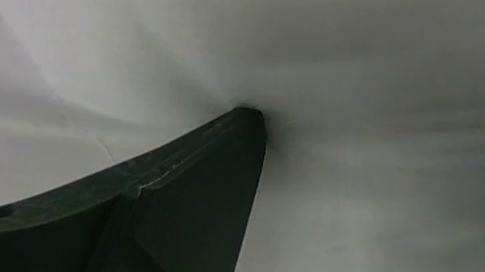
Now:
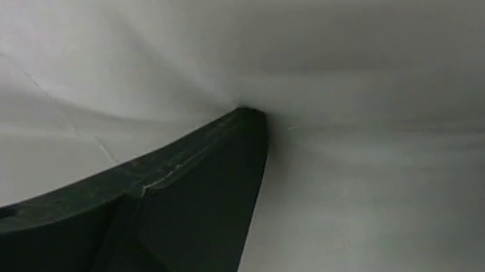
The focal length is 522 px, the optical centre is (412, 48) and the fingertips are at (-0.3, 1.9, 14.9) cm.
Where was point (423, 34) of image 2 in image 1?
[418, 30]
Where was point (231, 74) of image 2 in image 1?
[234, 72]
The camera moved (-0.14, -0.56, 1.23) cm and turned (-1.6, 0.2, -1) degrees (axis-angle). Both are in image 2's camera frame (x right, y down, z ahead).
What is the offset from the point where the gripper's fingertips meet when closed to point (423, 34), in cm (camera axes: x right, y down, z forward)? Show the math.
Match in image 1: (418, 30)
Lens distortion: small
Corrected for the turn = (418, 30) rotated by (1.6, -0.2, 1) degrees = (417, 15)
Shift in y = 15 - 34 = -19 px
Pixels from centre = 15 - 48 = -33 px
Depth = (focal length * move down - pixels from centre * move ahead) / shift = (522 * (-0.56) - (-33) * 1.23) / (-19) = (-292.32 - (-40.59)) / (-19) = -251.73 / (-19) = 13.2 cm
Right of the camera = (x - centre x) * depth / focal length = (423 - 412) * 13.2 / 522 = 0.3 cm
Down from the camera = (y - centre y) * depth / focal length = (34 - 48) * 13.2 / 522 = -0.4 cm
From the fingertips = (right, down, depth) - fingertips = (0.3, -0.4, 13.2) - (-0.3, 1.9, 14.9) = (0.6, -2.3, -1.7) cm
Between the fingers? no
